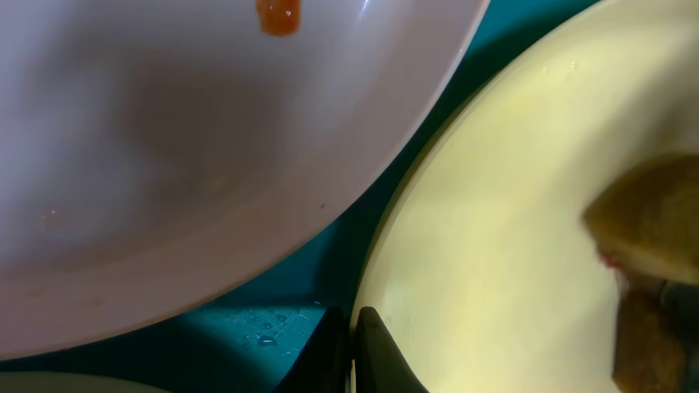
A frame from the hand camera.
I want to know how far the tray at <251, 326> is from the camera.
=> Looks like 99mm.
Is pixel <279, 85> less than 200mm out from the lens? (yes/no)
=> yes
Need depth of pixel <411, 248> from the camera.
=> 99mm from the camera.
